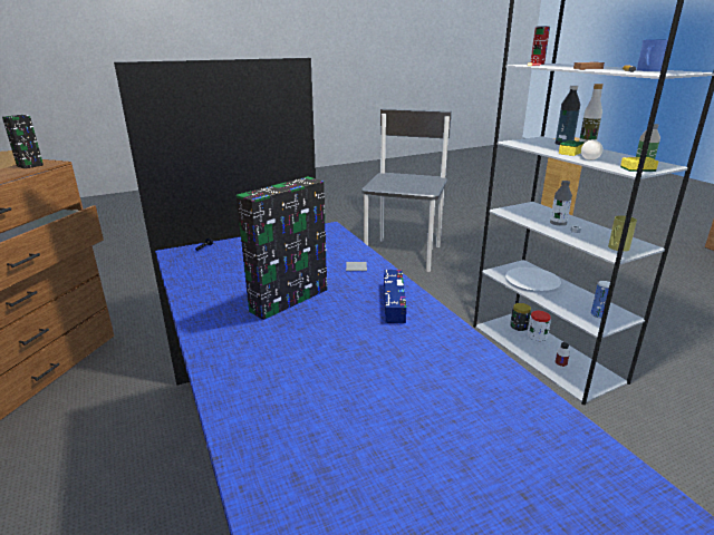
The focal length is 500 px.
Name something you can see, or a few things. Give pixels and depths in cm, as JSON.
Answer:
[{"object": "box", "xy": [283, 244], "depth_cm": 111.9}]

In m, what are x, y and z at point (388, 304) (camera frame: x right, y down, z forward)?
(0.071, 0.084, 1.121)

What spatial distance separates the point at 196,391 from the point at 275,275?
317mm

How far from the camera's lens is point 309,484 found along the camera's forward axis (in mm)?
726

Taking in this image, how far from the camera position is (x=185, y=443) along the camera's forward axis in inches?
66.81

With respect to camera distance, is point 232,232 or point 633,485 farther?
point 232,232

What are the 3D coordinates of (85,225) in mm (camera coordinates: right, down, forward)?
(-1067, -164, 1961)

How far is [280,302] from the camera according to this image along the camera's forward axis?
1164 mm

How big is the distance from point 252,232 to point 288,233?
0.304 ft

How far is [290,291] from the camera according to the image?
117.8 centimetres

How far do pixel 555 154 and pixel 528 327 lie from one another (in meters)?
0.83

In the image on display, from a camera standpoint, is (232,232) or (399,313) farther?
(232,232)

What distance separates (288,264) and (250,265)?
0.292ft

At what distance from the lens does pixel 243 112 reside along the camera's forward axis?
1.68 meters

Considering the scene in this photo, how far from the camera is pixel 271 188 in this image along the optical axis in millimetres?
1093

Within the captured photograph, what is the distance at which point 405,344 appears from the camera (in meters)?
1.05

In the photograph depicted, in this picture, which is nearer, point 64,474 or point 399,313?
point 399,313

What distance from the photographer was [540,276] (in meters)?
2.17
